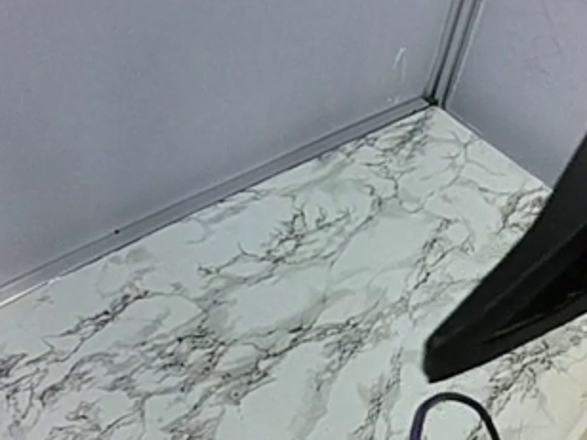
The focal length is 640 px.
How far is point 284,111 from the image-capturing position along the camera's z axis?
2.575 ft

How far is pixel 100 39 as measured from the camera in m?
0.549

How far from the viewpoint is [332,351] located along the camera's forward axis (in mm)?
622

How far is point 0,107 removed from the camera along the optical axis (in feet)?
1.719

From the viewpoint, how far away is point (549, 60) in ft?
2.690

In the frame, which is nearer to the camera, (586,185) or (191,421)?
(586,185)

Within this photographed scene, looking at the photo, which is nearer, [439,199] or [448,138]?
[439,199]

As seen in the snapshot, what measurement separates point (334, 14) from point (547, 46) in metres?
0.314

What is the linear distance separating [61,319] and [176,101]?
24.9 cm

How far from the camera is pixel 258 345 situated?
61.9cm

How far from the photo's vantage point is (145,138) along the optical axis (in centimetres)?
66.3

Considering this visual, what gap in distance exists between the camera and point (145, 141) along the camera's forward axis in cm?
66.6

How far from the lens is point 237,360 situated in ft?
1.984

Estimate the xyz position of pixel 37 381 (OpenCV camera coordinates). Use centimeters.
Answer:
(-24.2, 15.0, 56.2)

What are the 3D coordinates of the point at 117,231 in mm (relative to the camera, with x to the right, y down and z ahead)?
(-197, 14, 705)

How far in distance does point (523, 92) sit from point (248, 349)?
0.553 m

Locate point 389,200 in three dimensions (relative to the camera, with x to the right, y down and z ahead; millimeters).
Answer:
(118, -23, 782)

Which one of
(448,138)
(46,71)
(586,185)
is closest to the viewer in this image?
(586,185)

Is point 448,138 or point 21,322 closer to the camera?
point 21,322

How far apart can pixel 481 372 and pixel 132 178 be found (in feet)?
1.367

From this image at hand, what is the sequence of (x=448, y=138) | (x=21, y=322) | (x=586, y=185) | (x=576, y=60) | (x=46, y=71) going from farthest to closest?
(x=448, y=138), (x=576, y=60), (x=21, y=322), (x=46, y=71), (x=586, y=185)

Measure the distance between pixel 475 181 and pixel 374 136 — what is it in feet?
0.500

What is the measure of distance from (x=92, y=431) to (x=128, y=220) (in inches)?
10.16
